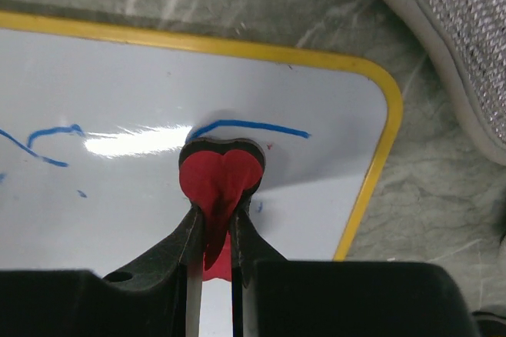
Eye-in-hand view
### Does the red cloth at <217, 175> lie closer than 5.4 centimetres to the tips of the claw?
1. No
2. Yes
2. Yes

